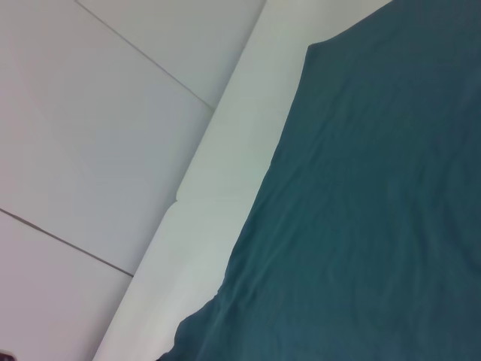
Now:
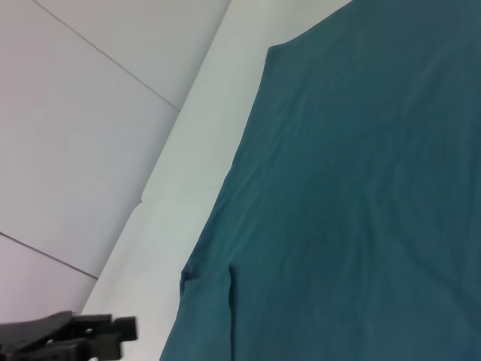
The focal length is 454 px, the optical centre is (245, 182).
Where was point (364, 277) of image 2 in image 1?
[417, 284]
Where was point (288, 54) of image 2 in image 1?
[328, 52]
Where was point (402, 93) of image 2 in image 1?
[455, 93]
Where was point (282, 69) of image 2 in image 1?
[323, 68]
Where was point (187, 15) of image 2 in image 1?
[223, 14]
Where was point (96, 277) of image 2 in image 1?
[132, 275]
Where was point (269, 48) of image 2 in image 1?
[309, 46]
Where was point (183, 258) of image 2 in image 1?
[220, 258]
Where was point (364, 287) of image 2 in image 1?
[418, 295]
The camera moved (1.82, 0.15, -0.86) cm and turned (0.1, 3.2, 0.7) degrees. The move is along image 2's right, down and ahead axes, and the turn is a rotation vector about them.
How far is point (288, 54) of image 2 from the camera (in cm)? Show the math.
In image 1: (328, 52)
Lens distortion: small
Without the rotation = (328, 52) rotated by (-0.1, -3.2, -0.7) degrees = (300, 53)
Shift in x = 300 - 288 = 12 px
Pixels from centre = 300 - 245 = 55 px
Depth = (focal length * move right - pixels from centre * move ahead) / shift = (454 * 1.82 - 55 * (-0.86)) / 12 = (826.28 - (-47.3)) / 12 = 873.58 / 12 = 72.8 cm
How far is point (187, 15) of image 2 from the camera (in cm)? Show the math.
In image 1: (223, 14)
Lens distortion: small
Without the rotation = (223, 14) rotated by (-0.1, -3.2, -0.7) degrees = (195, 15)
Shift in x = 195 - 187 = 8 px, too small to triangulate
Depth ~ 101.1 cm
